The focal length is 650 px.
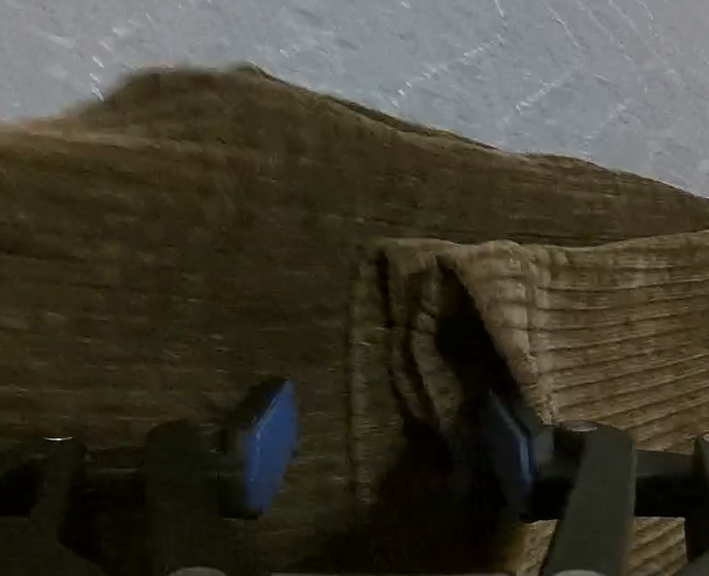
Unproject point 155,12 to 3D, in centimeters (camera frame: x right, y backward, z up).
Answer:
(-6.7, -19.5, 8.9)

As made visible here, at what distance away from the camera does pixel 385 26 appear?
0.800 feet

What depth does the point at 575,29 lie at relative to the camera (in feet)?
1.03

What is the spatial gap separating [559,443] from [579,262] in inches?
2.94

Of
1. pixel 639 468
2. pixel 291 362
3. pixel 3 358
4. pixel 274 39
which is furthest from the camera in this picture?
pixel 274 39

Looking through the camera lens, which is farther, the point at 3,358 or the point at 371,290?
the point at 371,290

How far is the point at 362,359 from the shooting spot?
15.5 cm

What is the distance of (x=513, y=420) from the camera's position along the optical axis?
117 mm

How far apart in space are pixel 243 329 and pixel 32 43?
112mm

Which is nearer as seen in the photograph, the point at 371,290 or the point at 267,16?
the point at 371,290

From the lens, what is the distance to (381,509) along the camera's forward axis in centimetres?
15.1

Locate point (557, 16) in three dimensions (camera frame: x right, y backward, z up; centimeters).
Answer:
(10.6, -31.0, 14.2)

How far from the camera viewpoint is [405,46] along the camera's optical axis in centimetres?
24.6

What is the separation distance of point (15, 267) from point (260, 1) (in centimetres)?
13.9

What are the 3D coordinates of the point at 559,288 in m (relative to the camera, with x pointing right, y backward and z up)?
(0.052, -0.160, 0.000)

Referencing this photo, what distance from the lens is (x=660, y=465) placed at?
0.09 metres

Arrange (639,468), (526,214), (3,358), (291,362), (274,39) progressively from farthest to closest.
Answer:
(274,39) → (526,214) → (291,362) → (3,358) → (639,468)

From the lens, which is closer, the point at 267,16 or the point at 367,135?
the point at 367,135

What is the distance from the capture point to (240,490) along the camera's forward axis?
0.308 feet

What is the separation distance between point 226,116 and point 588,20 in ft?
0.87

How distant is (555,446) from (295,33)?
0.574ft

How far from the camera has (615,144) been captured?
0.30 metres

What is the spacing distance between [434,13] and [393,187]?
0.14m
